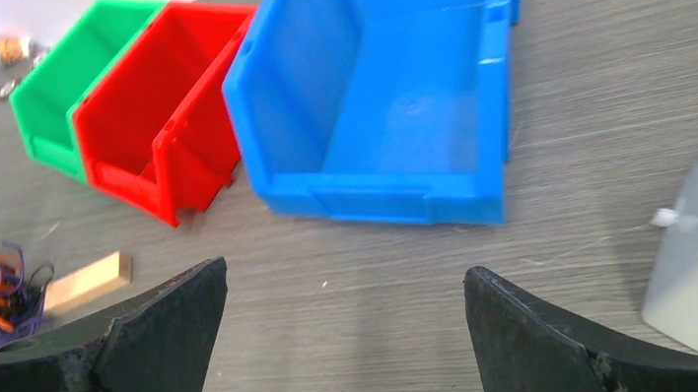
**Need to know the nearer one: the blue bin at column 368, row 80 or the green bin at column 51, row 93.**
blue bin

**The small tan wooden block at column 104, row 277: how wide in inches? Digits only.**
1.1

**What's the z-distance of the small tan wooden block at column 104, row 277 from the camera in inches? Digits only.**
13.4

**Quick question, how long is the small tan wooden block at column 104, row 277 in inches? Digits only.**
3.2

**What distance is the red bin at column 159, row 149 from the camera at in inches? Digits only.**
11.6

